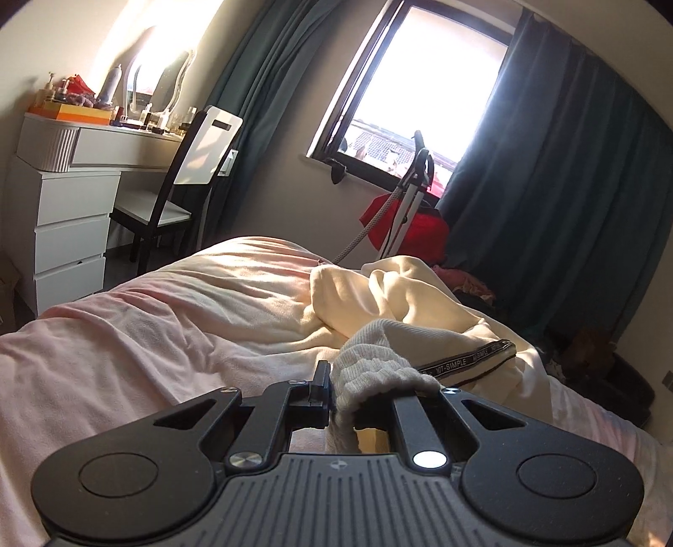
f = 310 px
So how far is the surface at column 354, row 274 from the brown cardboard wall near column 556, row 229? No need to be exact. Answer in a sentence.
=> No brown cardboard wall in view, so I can't say.
Which lies at a shorter distance from the camera: the white chair or the surface at column 576, row 192? Answer in a sentence.
=> The white chair is nearer.
